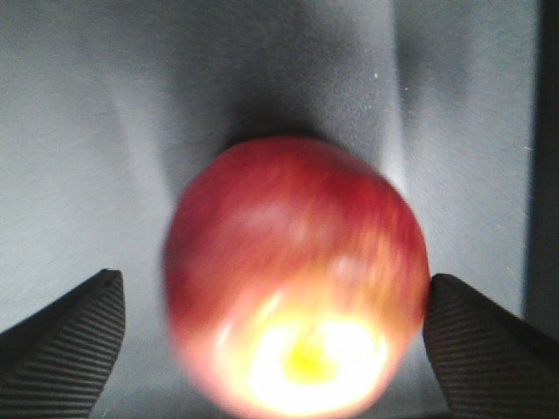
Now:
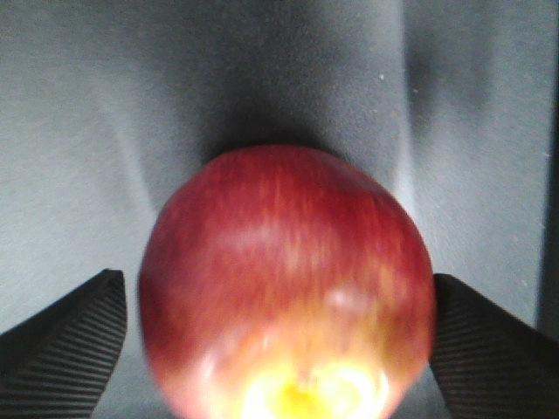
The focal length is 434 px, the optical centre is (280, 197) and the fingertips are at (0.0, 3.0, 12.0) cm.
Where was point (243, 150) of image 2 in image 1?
[252, 142]
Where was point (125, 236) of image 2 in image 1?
[138, 223]
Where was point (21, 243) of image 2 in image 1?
[38, 231]
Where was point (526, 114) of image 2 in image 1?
[508, 111]
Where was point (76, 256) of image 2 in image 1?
[91, 242]
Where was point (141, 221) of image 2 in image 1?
[153, 209]
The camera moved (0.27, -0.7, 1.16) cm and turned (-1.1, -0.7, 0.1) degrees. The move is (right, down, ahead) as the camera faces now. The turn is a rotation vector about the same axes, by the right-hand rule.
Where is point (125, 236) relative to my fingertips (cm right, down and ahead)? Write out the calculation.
Same point in image 1: (138, 223)
Lens distortion: small
Corrected for the turn = (138, 223) rotated by (1.1, 0.7, -0.1) degrees = (144, 215)
Shift in y = 215 - 236 = -21 px
Pixels from centre = 215 - 197 = 18 px
Depth = (focal length · move down - pixels from centre · move ahead) / shift = (434 · (-0.7) - 18 · 1.16) / (-21) = (-303.8 - 20.88) / (-21) = -324.68 / (-21) = 15.5 cm
Right of the camera = (x - centre x) · depth / focal length = (125 - 280) · 15.5 / 434 = -5.5 cm
Down from the camera = (y - centre y) · depth / focal length = (236 - 197) · 15.5 / 434 = 1.4 cm
Offset = (right, down, depth) - fingertips = (-5.5, 1.4, 15.5) - (0.0, 3.0, 12.0) = (-5.5, -1.6, 3.5) cm
If I closed now, would that point be between the fingertips? no
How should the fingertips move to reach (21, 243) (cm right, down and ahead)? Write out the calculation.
Same point in image 1: (38, 231)
Lens distortion: small
Corrected for the turn = (38, 231) rotated by (1.1, 0.7, -0.1) degrees = (45, 223)
Shift in x = 45 - 21 = 24 px
Pixels from centre = 45 - 280 = -235 px
Depth = (focal length · move right - pixels from centre · move ahead) / shift = (434 · 0.27 - (-235) · 1.16) / 24 = (117.18 - (-272.6)) / 24 = 389.78 / 24 = 16.2 cm
Right of the camera = (x - centre x) · depth / focal length = (21 - 280) · 16.2 / 434 = -9.7 cm
Down from the camera = (y - centre y) · depth / focal length = (243 - 197) · 16.2 / 434 = 1.7 cm
Offset = (right, down, depth) - fingertips = (-9.7, 1.7, 16.2) - (0.0, 3.0, 12.0) = (-9.7, -1.3, 4.2) cm
If I closed now, would that point be between the fingertips? no
